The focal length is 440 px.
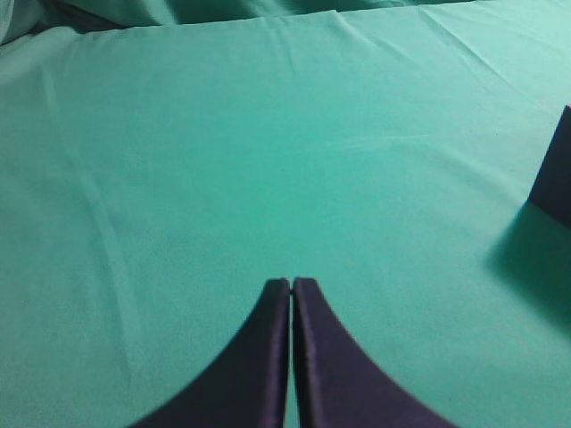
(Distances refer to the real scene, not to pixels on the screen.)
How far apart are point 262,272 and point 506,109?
299 mm

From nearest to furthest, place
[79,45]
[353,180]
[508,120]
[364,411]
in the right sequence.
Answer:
[364,411], [353,180], [508,120], [79,45]

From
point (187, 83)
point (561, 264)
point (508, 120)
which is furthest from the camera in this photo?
point (187, 83)

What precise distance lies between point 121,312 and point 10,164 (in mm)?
203

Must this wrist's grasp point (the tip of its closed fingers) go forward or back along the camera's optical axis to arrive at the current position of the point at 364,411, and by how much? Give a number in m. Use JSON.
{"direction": "back", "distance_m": 0.058}

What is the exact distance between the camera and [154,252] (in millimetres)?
308

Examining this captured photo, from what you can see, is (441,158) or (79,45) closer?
(441,158)

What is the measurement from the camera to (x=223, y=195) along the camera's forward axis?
13.61 inches

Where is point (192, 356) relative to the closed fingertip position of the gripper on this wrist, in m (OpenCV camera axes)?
(-0.055, 0.057, 0.129)

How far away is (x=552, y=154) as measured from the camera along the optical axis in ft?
0.975

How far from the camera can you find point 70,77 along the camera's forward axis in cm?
49.9

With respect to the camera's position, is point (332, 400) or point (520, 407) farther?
point (520, 407)

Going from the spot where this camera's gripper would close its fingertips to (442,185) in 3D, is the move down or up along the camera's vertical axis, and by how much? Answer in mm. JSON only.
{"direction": "up", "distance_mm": 42}

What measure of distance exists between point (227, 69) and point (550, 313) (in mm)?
394

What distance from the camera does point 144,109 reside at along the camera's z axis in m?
0.448

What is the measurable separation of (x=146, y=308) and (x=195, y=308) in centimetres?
3.1

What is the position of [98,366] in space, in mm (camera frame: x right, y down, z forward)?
(-106, 95, 250)

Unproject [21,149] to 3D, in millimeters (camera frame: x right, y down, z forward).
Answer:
(-238, -45, 399)

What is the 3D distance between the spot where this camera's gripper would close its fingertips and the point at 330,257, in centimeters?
17.7

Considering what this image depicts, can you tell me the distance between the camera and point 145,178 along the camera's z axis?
367mm

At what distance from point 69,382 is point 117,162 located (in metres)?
0.195

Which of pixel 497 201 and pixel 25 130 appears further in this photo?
pixel 25 130

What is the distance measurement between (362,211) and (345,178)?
39 mm

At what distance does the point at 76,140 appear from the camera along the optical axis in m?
0.410

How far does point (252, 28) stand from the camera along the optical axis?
0.579 meters

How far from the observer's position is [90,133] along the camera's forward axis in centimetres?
41.8

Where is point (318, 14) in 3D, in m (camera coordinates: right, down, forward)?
(0.044, -0.253, 0.604)
